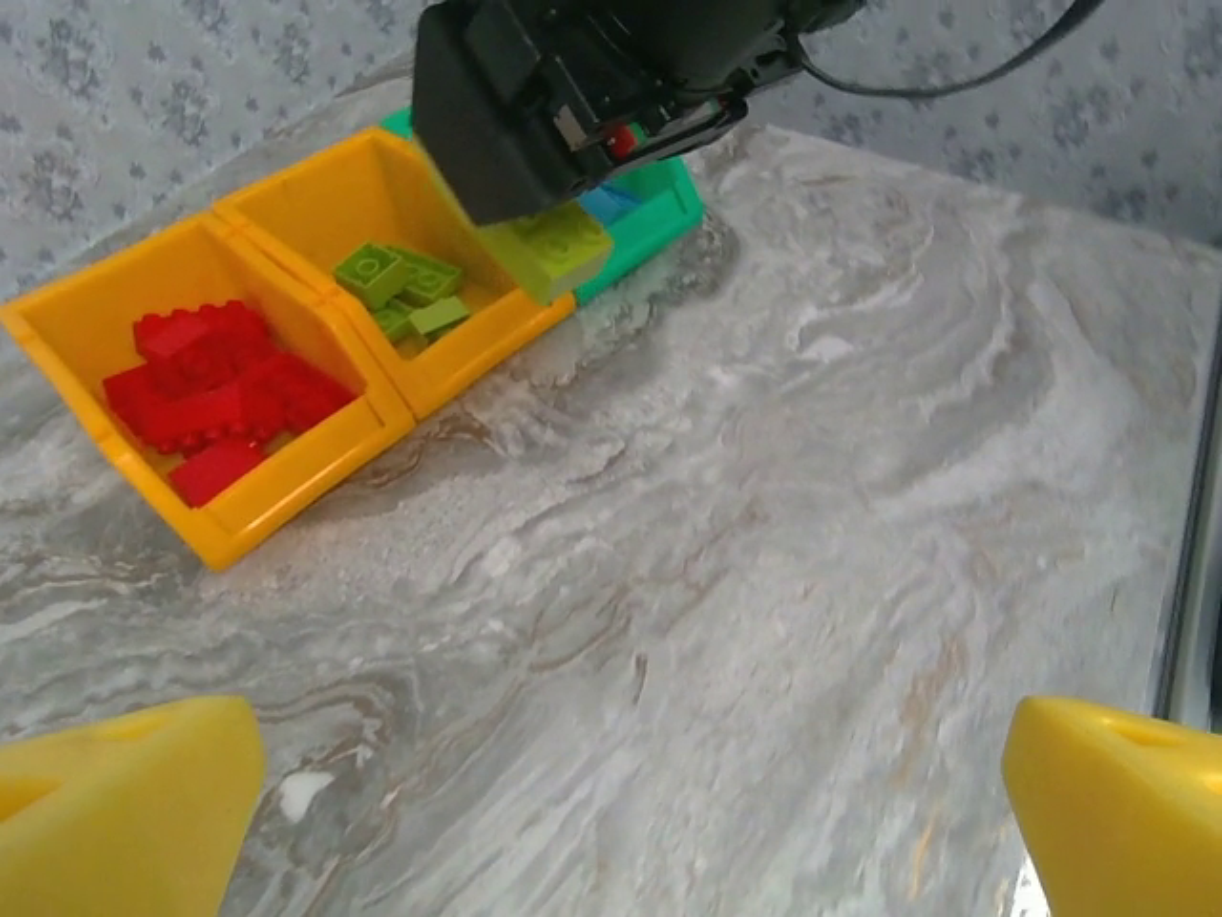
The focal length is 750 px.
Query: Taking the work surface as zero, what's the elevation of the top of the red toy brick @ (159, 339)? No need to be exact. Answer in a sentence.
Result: It reaches 59 mm.
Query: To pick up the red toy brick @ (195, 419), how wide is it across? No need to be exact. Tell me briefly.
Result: roughly 26 mm
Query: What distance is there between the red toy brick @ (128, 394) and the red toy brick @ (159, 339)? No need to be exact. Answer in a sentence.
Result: The distance is about 43 mm.
